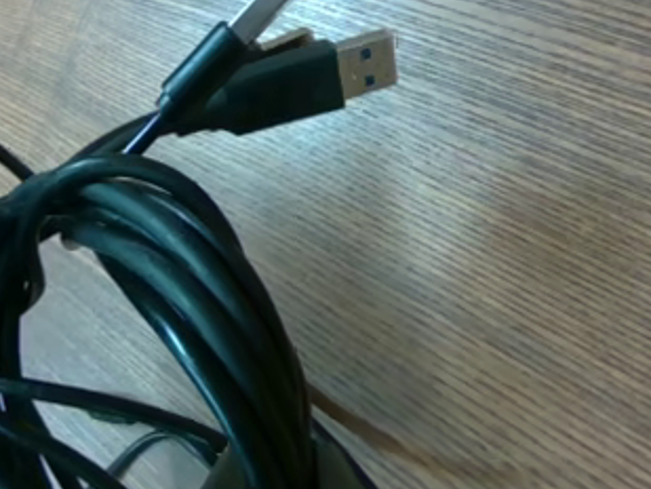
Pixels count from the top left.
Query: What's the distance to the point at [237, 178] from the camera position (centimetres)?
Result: 23.9 centimetres.
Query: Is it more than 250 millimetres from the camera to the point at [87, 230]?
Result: No.
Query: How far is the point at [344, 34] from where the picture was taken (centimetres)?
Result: 22.5 centimetres or so.
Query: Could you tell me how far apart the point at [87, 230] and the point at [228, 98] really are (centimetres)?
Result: It comes to 4.4 centimetres.
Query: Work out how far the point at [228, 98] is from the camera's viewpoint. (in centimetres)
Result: 13.4 centimetres from the camera.
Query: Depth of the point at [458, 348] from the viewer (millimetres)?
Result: It's roughly 197 millimetres from the lens.
